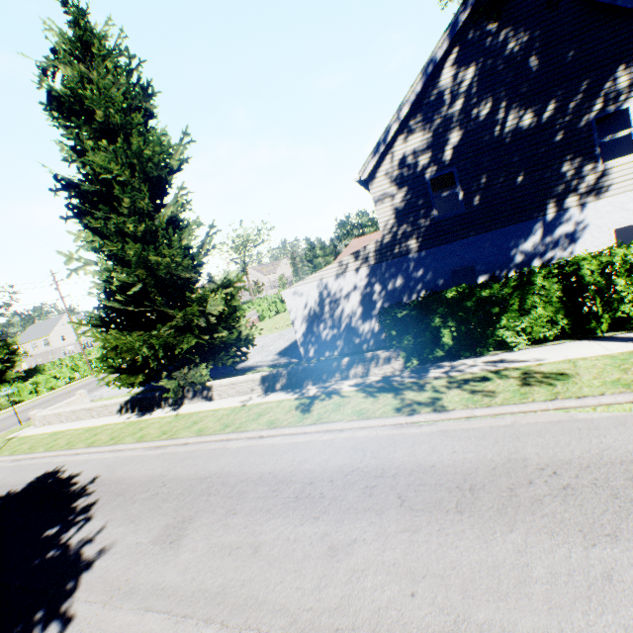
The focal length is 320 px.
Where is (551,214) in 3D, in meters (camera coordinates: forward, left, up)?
(10.80, -8.02, 3.49)

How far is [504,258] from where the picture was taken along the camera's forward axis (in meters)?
11.5

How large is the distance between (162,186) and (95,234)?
126 inches

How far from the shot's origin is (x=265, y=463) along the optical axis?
7309 mm

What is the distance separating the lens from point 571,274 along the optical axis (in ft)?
28.1

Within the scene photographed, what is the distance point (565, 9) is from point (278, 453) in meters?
15.3

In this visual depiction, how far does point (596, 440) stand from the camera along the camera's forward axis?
16.8 ft

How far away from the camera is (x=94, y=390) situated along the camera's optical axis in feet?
81.6

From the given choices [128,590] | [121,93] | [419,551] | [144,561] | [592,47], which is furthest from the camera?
[121,93]

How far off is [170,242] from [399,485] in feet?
37.8

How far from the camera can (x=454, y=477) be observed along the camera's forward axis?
5.21m

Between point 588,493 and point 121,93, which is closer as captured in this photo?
point 588,493

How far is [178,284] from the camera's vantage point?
13695 millimetres

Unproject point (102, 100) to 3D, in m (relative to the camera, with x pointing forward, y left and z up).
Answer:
(11.25, 7.61, 7.68)

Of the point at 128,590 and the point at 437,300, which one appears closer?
the point at 128,590

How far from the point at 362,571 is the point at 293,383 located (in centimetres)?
758

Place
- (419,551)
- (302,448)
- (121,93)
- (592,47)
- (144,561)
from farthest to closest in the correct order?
(121,93)
(592,47)
(302,448)
(144,561)
(419,551)

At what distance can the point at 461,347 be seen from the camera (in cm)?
944

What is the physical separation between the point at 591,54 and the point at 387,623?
14.9m

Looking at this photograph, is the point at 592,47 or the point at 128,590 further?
the point at 592,47

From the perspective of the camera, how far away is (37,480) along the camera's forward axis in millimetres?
10305

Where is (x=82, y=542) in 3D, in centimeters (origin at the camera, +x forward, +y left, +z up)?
(638, 472, -456)

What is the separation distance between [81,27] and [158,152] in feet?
17.2
